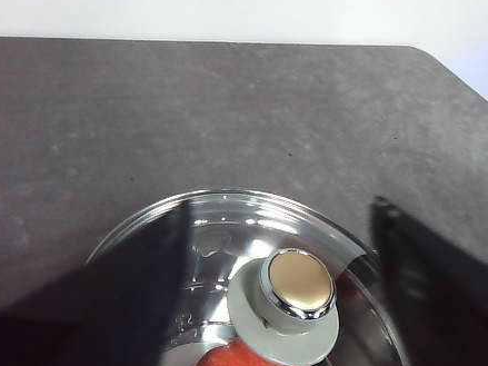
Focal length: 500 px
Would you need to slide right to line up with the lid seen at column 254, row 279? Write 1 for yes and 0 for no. 0
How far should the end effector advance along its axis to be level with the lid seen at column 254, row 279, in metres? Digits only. 0.125
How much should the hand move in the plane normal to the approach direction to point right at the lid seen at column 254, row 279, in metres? 0.017 left / 0.121 down
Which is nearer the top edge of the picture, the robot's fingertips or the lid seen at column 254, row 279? the robot's fingertips
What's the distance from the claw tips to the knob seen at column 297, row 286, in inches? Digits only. 6.4
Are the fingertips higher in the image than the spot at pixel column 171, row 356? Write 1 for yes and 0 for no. 1
